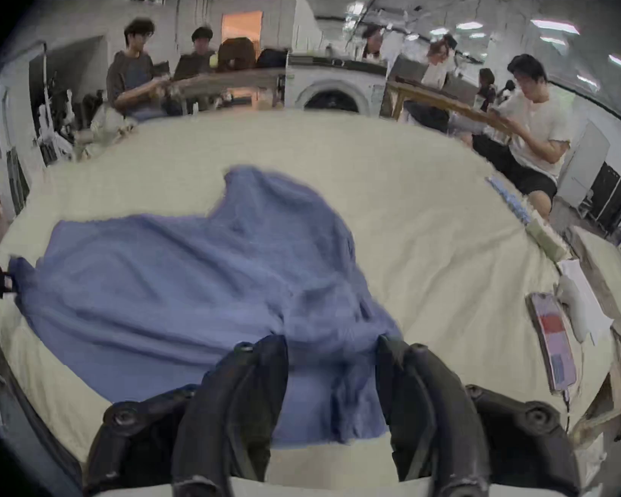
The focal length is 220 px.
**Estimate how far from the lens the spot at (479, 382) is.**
14.5 centimetres

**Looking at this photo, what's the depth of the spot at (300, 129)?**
58.2 centimetres

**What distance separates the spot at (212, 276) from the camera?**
20.6 centimetres

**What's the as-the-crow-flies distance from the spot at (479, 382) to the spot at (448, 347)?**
5.6 centimetres

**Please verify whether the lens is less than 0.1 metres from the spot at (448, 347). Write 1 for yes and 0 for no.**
0

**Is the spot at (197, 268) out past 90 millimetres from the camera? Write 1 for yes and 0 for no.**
1

